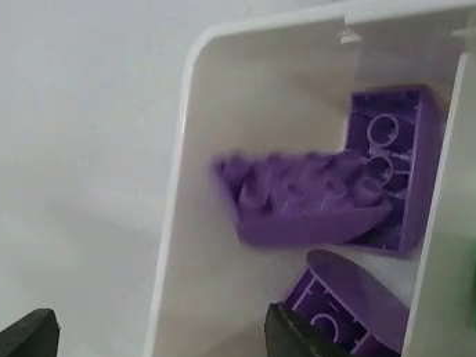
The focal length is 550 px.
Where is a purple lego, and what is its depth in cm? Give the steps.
Pixel: (310, 198)
Edge pixels: (227, 201), (385, 196)
Size in pixels = sqrt((385 - 227)**2 + (201 - 196)**2) = 158 px
Physical size ~ 5.9 cm
Distance from the camera = focal length * physical size / size in pixels = 550 * 5.9 / 158 = 20.5 cm
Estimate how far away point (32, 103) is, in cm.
49.1
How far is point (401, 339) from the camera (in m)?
0.193
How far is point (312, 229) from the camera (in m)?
0.203
